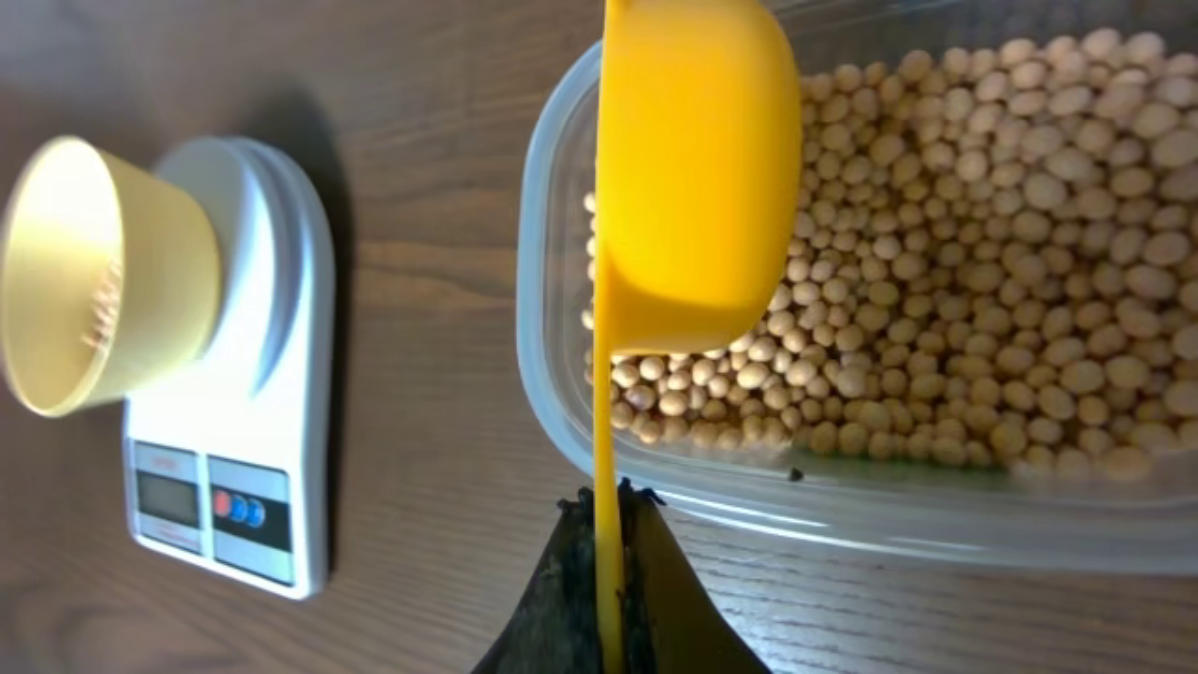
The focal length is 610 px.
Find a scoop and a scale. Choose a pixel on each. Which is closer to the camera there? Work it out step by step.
Scoop: at (701, 128), depth ≈ 9.5 cm
Scale: at (227, 424), depth ≈ 29.6 cm
Comparison: 9.5 < 29.6
Closer: scoop
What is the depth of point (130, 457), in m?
0.344
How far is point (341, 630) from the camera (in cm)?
28.3
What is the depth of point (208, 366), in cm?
28.1
